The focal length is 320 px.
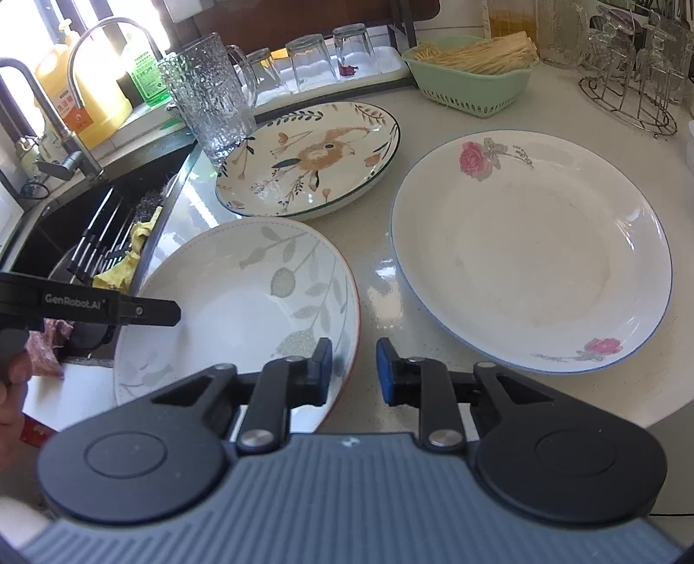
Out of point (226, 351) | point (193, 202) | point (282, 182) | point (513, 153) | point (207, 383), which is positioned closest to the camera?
point (207, 383)

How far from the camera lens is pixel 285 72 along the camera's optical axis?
0.407 meters

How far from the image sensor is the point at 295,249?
0.220 metres

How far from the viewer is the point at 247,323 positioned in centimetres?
21.7

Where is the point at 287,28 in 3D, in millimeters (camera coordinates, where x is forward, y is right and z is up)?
(365, -93, 347)

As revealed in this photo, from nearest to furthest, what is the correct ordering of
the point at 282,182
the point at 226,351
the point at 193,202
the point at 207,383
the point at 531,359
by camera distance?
the point at 207,383, the point at 531,359, the point at 226,351, the point at 282,182, the point at 193,202

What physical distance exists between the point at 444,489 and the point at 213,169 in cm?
40.5

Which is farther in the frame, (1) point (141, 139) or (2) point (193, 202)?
(1) point (141, 139)

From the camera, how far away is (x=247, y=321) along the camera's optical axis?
218 millimetres

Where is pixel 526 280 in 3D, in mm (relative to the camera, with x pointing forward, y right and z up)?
(186, 113, -8)

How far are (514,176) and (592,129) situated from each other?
17.0cm

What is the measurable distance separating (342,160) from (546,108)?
0.865ft

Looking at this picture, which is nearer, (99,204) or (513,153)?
(513,153)

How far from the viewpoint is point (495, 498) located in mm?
38

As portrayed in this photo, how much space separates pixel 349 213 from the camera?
26.0 cm

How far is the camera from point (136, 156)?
503mm

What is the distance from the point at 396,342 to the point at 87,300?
18.0 centimetres

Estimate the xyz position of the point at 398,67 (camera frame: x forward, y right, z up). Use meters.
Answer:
(0.384, 0.065, 0.280)

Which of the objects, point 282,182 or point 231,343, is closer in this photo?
point 231,343

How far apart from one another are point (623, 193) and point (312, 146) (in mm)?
301

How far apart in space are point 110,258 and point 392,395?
1.897 feet

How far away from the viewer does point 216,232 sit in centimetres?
23.4

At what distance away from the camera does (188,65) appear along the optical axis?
0.823 feet
